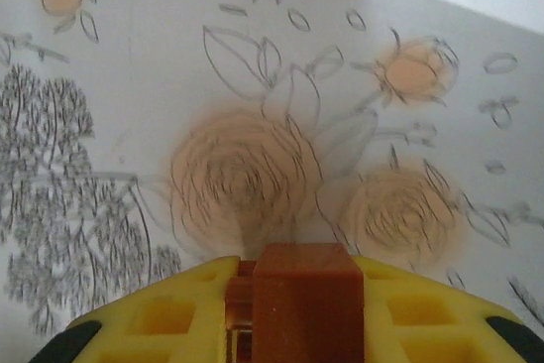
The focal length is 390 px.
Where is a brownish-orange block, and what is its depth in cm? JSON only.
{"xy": [304, 299], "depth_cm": 6.7}
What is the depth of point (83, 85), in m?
0.110
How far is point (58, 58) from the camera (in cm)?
11.2
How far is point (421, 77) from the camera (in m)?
0.102
